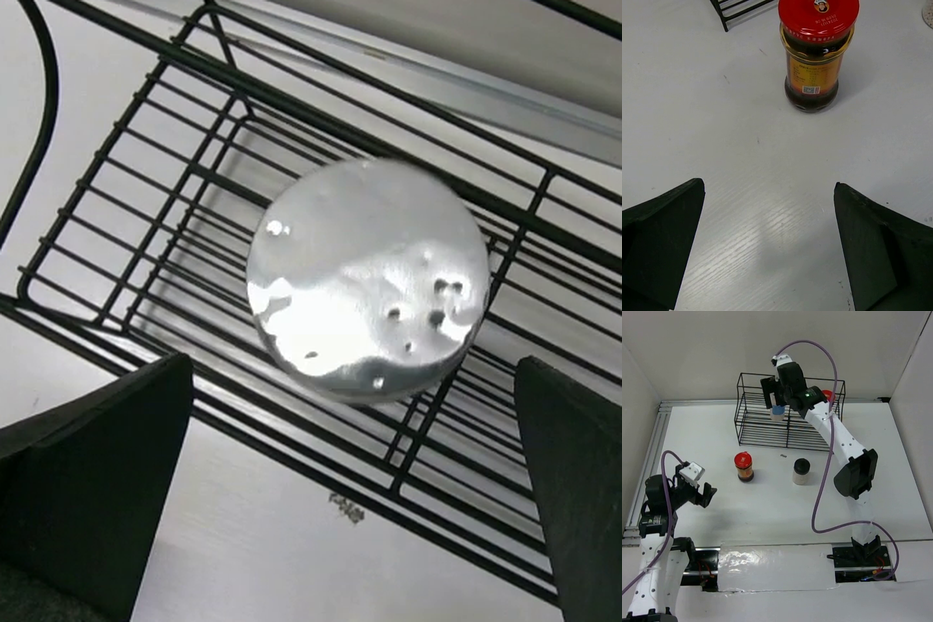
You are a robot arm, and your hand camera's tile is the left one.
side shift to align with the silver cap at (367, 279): right by 0.2 in
